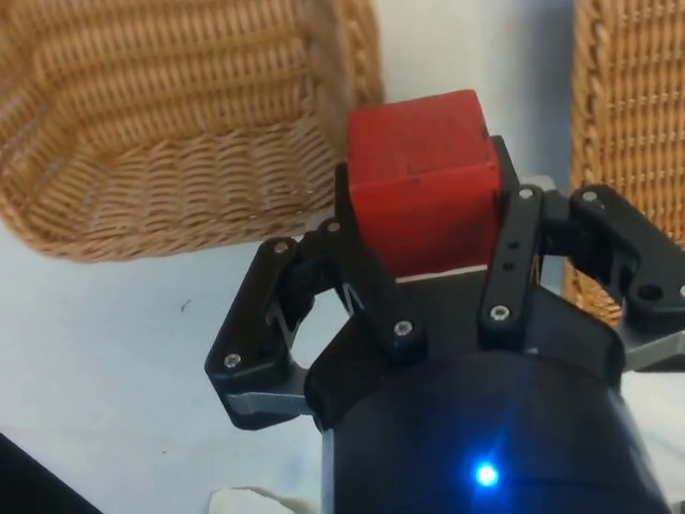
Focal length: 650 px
Q1. what depth is the spot at 122,375 at
A1. Approximately 0.535 meters

Q2. Need the farther of the spot at 115,349 and the spot at 395,34 from the camera.
A2. The spot at 115,349

Q3. I wonder if the spot at 103,74 is further away from the camera than the spot at 116,494. Reply YES or NO.
A3. NO

